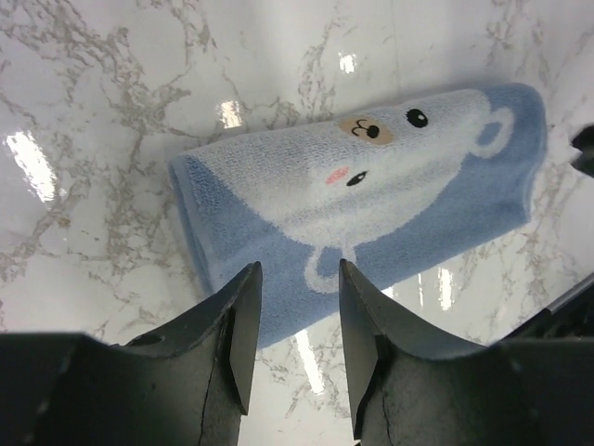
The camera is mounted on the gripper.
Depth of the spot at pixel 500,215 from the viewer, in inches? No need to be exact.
11
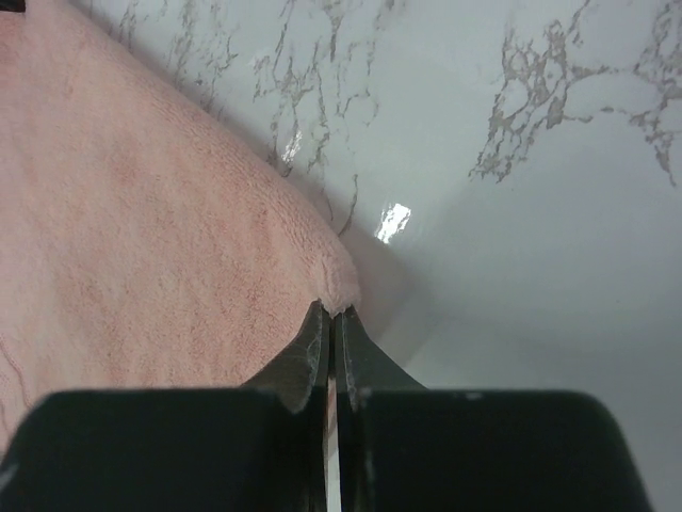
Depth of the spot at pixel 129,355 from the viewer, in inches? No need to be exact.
9
